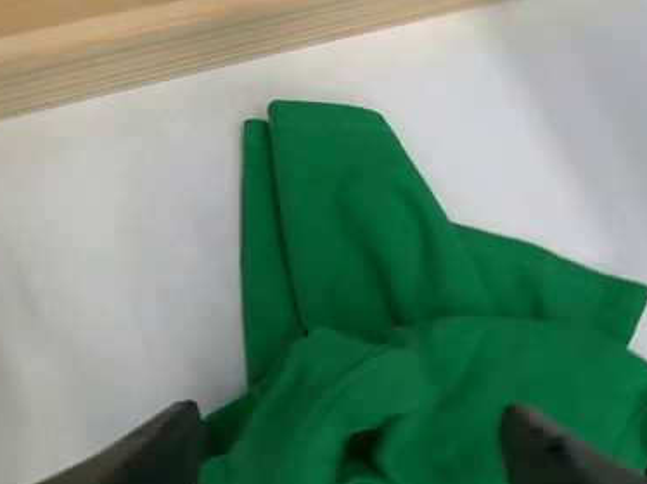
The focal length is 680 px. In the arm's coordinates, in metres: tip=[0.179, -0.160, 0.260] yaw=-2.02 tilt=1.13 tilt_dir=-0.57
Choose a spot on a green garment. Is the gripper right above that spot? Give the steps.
Green garment: pixel (400, 322)
Going straight down, the gripper lands at: (261, 471)
Gap right in the picture: about 0.083 m
Gap up in the picture: about 0.092 m
Picture right, in the arm's axes = (cos(yaw), sin(yaw)) = (cos(-2.02), sin(-2.02)) = (-0.434, -0.901)
Picture up, in the arm's axes = (-sin(yaw), cos(yaw)) = (0.901, -0.434)
Move = gap right * picture right + gap up * picture up = 0.083 * (-0.434, -0.901) + 0.092 * (0.901, -0.434) = (0.047, -0.115) m
Target = tip + move = (0.179, -0.160) + (0.047, -0.115) = (0.226, -0.275) m
Length of the move = sqrt(0.047^2 + (-0.115)^2) = 0.124 m
Lined up (within 0.02 m)? 0.124 >= 0.02, so no
